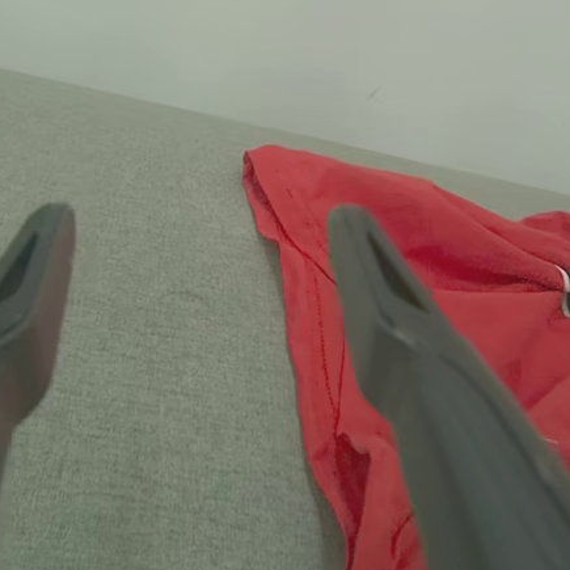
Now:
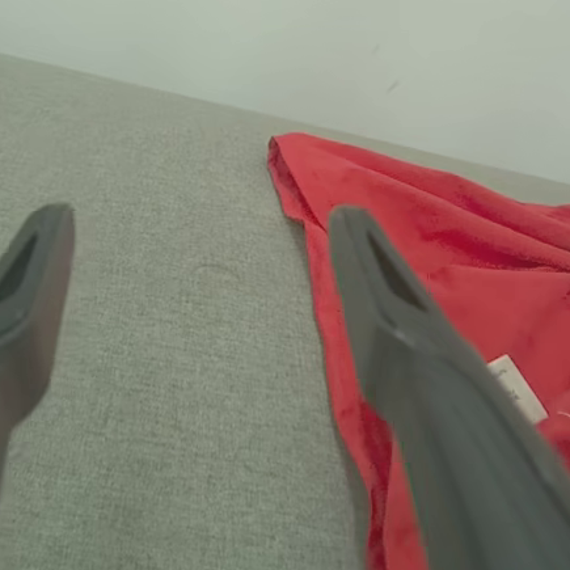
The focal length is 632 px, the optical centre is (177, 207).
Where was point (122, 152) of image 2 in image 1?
[89, 169]
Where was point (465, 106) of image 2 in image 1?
[447, 112]
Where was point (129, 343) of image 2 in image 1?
[88, 382]
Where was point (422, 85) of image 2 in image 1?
[403, 91]
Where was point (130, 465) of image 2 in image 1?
[85, 520]
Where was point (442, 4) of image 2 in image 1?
[423, 9]
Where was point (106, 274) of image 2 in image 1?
[67, 305]
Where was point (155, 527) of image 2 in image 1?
out of view
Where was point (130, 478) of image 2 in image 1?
[85, 535]
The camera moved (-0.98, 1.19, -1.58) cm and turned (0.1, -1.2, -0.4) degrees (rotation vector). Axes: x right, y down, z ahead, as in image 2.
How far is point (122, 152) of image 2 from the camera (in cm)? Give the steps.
Same point in image 1: (89, 169)
Lens distortion: small
Without the rotation = (89, 169) rotated by (-0.1, 1.2, 0.4) degrees = (103, 170)
Parallax in x = 103 - 122 = -19 px
Pixels from centre = 103 - 177 = -74 px
Depth = (focal length * move right - pixels from centre * move ahead) / parallax = (632 * (-0.98) - (-74) * (-1.58)) / (-19) = (-619.36 - 116.92) / (-19) = -736.28 / (-19) = 38.8 cm
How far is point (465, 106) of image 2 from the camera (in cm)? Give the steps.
Same point in image 1: (447, 112)
Lens distortion: small
Without the rotation = (447, 112) rotated by (-0.1, 1.2, 0.4) degrees = (463, 114)
Parallax in y = 114 - 106 = 8 px, too small to triangulate
Depth by eye ~ 69.8 cm
